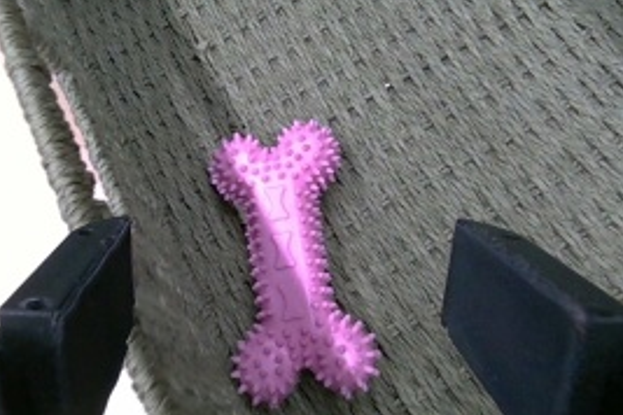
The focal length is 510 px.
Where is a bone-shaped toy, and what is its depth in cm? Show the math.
Position in the image: (290, 266)
Opposite edges: (276, 140), (306, 369)
Size in the image = sqrt((306 - 276)**2 + (369 - 140)**2) = 231 px
Actual size ~ 9.7 cm
Distance = focal length * actual size / size in the image = 510 * 9.7 / 231 = 21.4 cm
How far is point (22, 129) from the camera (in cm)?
29.2
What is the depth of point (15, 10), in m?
0.163
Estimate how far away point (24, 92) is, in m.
0.146
